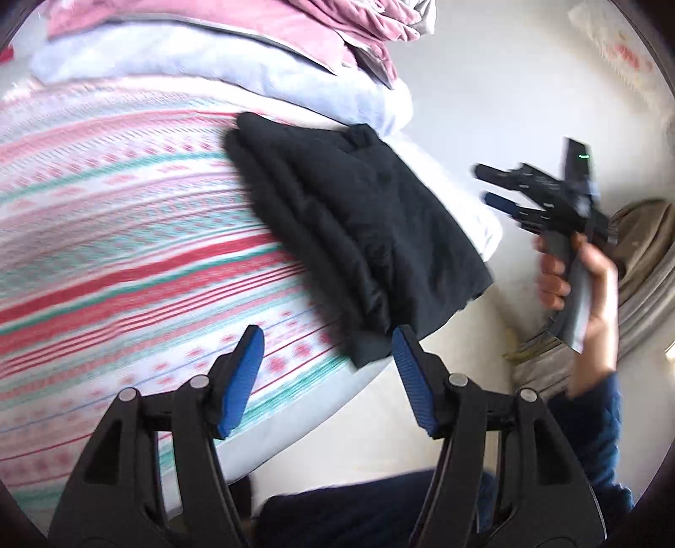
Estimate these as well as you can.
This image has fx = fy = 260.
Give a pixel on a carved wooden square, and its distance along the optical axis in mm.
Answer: Can't see any carved wooden square.
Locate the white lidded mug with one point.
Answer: No white lidded mug in this image.
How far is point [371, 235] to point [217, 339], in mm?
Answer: 151
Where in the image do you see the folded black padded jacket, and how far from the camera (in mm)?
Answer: [359, 236], 214 mm
